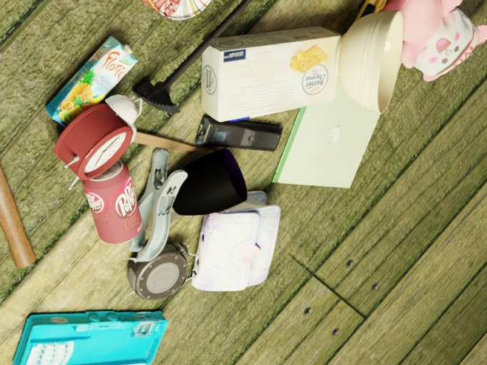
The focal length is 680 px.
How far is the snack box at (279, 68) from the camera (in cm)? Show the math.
Opposite edges: (201, 82), (337, 65)
True span across the line of sight ≈ 19.9 cm
Apparent span = √((337 − 201)² + (82 − 65)²) = 137 px
Distance from the camera = focal length × true span ÷ apparent span = 680 × 19.9 ÷ 137 = 98.8 cm
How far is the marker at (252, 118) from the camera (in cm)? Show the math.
Opposite edges: (229, 120), (306, 107)
True span across the line of sight ≈ 11.9 cm
Apparent span = √((306 − 229)² + (120 − 107)²) = 78 px
Distance from the camera = focal length × true span ÷ apparent span = 680 × 11.9 ÷ 78 = 103.7 cm
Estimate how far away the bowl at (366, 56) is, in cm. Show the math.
Opposite edges: (381, 11), (374, 111)
True span across the line of sight ≈ 14.6 cm
Apparent span = √((381 − 374)² + (111 − 11)²) = 100 px
Distance from the camera = focal length × true span ÷ apparent span = 680 × 14.6 ÷ 100 = 99.3 cm
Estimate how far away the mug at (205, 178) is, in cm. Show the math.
Opposite edges: (172, 207), (244, 180)
True span across the line of sight ≈ 11.3 cm
Apparent span = √((244 − 172)² + (207 − 180)²) = 77 px
Distance from the camera = focal length × true span ÷ apparent span = 680 × 11.3 ÷ 77 = 99.8 cm
